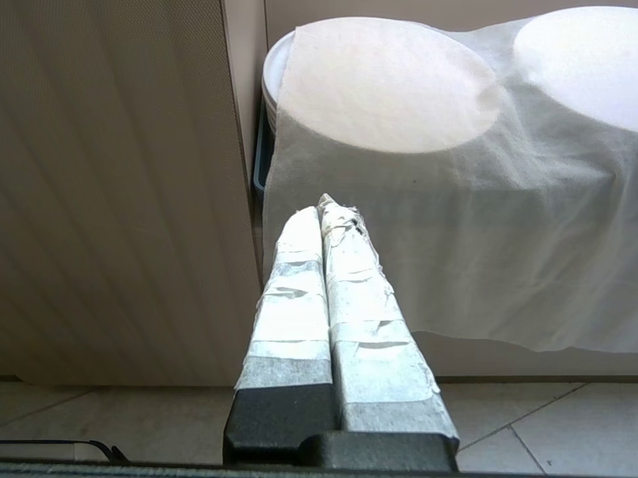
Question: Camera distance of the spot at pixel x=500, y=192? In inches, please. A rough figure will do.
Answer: 15

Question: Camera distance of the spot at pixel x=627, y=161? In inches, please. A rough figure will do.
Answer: 15

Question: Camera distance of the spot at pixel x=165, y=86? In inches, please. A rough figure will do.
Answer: 11

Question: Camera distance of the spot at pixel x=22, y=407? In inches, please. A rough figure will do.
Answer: 27

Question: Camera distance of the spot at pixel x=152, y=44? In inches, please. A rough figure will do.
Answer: 10

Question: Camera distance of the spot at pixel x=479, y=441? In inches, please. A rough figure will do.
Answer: 27

